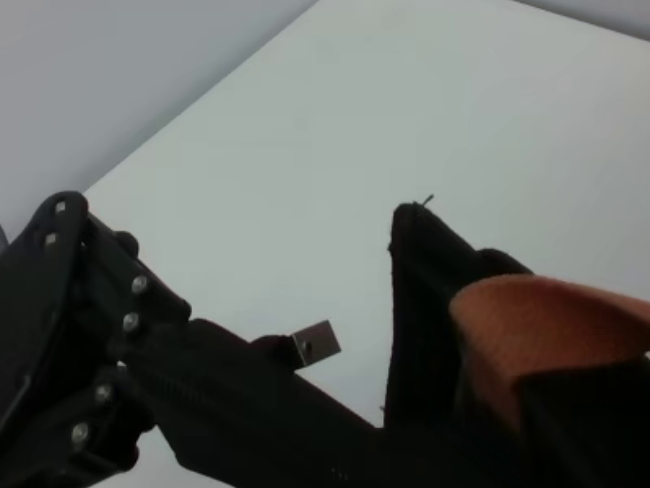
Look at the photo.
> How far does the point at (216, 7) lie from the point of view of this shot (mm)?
768 mm
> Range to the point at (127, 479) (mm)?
507 mm
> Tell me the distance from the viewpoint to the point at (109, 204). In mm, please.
697 mm
